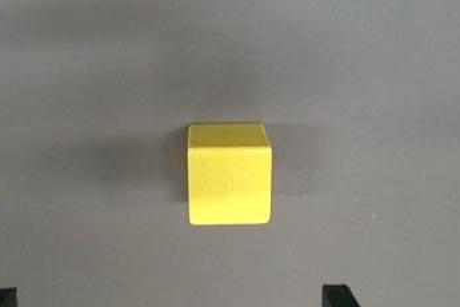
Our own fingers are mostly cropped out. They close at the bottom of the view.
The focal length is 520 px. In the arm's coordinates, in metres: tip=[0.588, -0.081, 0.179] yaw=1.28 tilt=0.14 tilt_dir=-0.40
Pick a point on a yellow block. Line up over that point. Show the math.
Yellow block: pixel (230, 155)
Spot straight below the gripper: (188, 136)
Offset right in the image ≈ 0.025 m
Offset up in the image ≈ -0.007 m
Image right, in the arm's axes = (cos(yaw), sin(yaw)) = (cos(1.28), sin(1.28)) = (0.287, 0.958)
Image up, in the arm's axes = (-sin(yaw), cos(yaw)) = (-0.958, 0.287)
Move = offset right × image right + offset up × image up = 0.025 × (0.287, 0.958) + (-0.007) × (-0.958, 0.287) = (0.014, 0.022) m
New position = tip + move = (0.588, -0.081) + (0.014, 0.022) = (0.602, -0.059) m
Length of the move = √(0.014² + 0.022²) = 0.026 m
Lined up already (within 0.02 m)? 0.026 ≥ 0.02, so no
